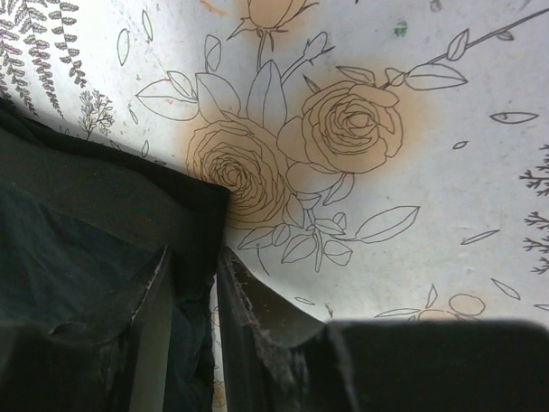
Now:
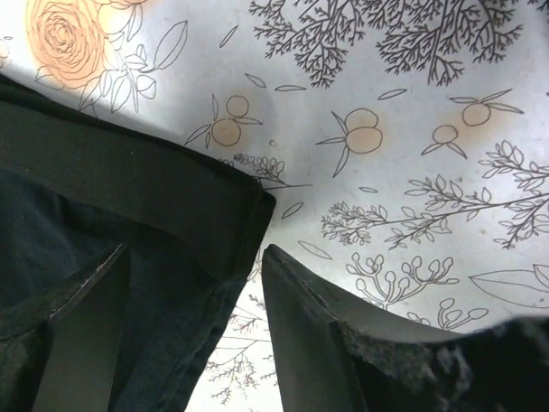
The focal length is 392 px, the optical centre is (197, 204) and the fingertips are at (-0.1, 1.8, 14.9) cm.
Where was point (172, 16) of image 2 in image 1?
[397, 197]
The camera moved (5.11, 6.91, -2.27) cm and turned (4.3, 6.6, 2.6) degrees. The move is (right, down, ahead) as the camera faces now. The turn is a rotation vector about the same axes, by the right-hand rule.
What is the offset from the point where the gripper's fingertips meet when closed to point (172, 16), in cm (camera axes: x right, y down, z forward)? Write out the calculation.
Same point in image 1: (397, 197)
Lens distortion: small
Without the rotation = (397, 197) rotated by (-4.3, -6.6, -2.6) degrees = (343, 218)
Shift in y = 218 − 16 = 202 px
Pixels from centre = 218 − 204 = 14 px
Depth = (focal length × move down − pixels from centre × move ahead) / shift = (392 × 6.91 − 14 × (-2.27)) / 202 = (2708.72 − (-31.78)) / 202 = 2740.5 / 202 = 13.6 cm
Right of the camera = (x − centre x) × depth / focal length = (172 − 197) × 13.6 / 392 = -0.9 cm
Down from the camera = (y − centre y) × depth / focal length = (16 − 204) × 13.6 / 392 = -6.5 cm
From the fingertips = (right, down, depth) − fingertips = (-0.9, -6.5, 13.6) − (-0.1, 1.8, 14.9) = (-0.8, -8.3, -1.3) cm
Would closing now pinch that exact spot? no
